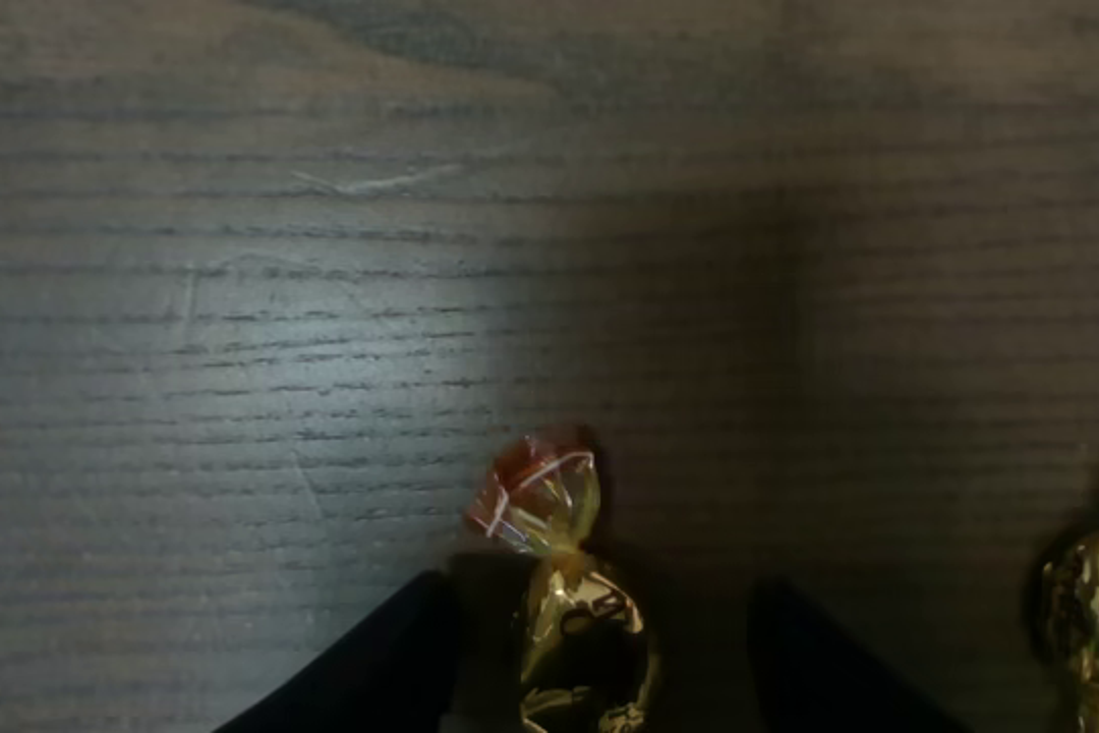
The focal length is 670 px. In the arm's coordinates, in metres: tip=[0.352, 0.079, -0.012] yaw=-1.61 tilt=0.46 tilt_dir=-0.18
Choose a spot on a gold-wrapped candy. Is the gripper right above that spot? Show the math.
Gold-wrapped candy: at (572, 609)
Spot straight below the gripper: (614, 577)
Gap right in the image ~ -0.006 m
Gap up in the image ~ 0.000 m
Image right, in the arm's axes = (cos(yaw), sin(yaw)) = (cos(-1.61), sin(-1.61)) = (-0.039, -0.999)
Image up, in the arm's axes = (-sin(yaw), cos(yaw)) = (0.999, -0.039)
Move = gap right * image right + gap up * image up = -0.006 * (-0.039, -0.999) + 0.000 * (0.999, -0.039) = (0.000, 0.006) m
New position = tip + move = (0.352, 0.079) + (0.000, 0.006) = (0.352, 0.085) m
Length of the move = sqrt(0.000**2 + 0.006**2) = 0.006 m
Lined up (within 0.02 m)? 0.006 < 0.02, so yes
